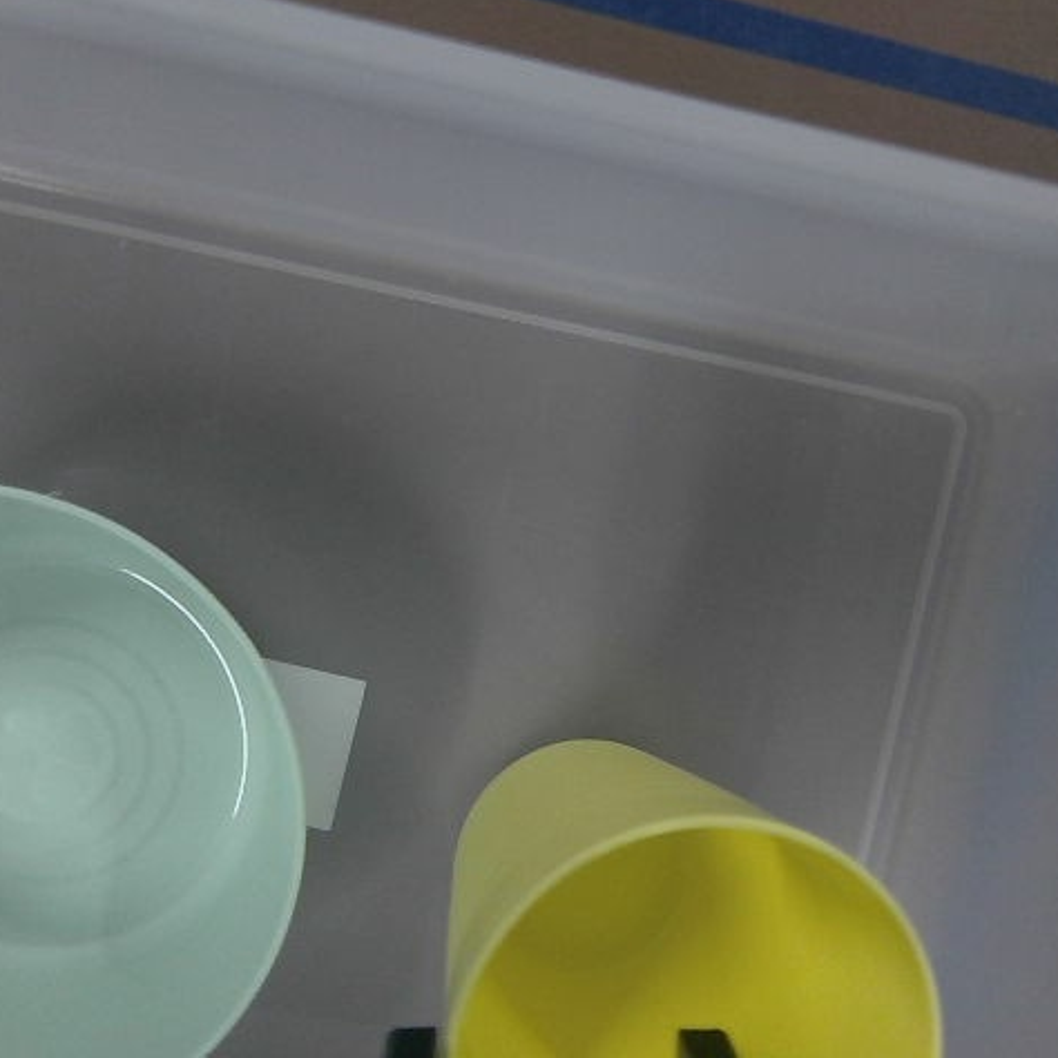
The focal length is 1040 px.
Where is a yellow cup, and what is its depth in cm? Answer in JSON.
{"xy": [695, 925], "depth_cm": 21.8}
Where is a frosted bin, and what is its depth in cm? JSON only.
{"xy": [664, 188], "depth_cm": 15.5}
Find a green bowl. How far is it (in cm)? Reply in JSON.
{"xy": [16, 768], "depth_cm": 22.6}
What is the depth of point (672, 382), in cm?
23.2
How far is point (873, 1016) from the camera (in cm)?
18.0
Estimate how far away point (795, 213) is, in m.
0.152
